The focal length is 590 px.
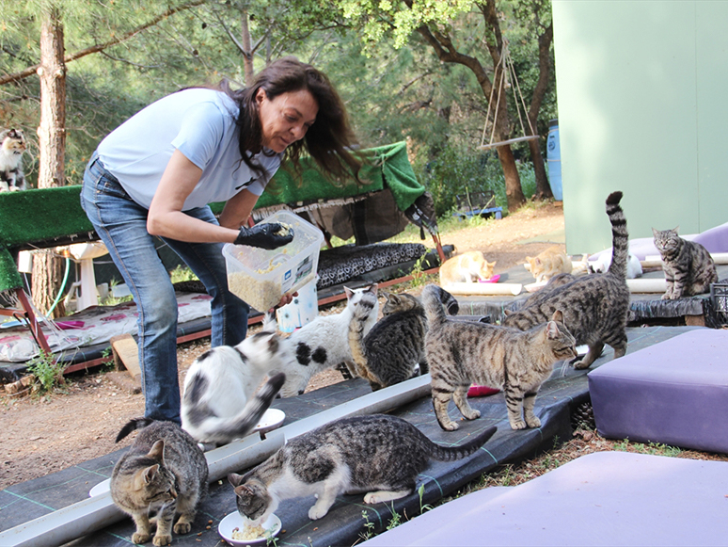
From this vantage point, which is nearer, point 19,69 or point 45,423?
point 45,423

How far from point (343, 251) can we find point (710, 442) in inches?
251

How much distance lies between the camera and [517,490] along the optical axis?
166 centimetres

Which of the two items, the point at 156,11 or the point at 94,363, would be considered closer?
the point at 94,363

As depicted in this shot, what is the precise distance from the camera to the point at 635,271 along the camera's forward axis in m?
5.34

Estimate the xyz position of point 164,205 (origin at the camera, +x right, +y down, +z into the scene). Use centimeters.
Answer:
(-76, -26, 223)

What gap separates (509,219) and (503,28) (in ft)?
18.9

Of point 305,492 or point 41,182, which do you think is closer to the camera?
point 305,492

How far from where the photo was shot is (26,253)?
22.3 feet

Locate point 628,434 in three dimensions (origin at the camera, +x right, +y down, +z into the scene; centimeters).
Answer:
(122, 74, 270)

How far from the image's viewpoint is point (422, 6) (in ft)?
31.3

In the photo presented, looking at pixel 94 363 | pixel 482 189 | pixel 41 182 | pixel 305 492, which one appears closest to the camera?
pixel 305 492

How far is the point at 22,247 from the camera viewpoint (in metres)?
4.88

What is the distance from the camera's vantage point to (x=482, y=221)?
12.9 meters

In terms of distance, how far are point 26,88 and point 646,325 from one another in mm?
7795

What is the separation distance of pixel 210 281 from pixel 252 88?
3.15ft

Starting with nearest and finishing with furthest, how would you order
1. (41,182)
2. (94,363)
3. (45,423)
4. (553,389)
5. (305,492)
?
(305,492) < (553,389) < (45,423) < (94,363) < (41,182)

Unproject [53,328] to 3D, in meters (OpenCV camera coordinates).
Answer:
(-2.83, 0.50, 5.35)

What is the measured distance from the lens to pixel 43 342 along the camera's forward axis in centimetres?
500

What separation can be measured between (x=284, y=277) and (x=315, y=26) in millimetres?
8979

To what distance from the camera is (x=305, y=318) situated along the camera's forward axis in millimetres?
5227

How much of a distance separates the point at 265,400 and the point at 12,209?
3507mm

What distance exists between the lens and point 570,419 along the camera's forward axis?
294cm
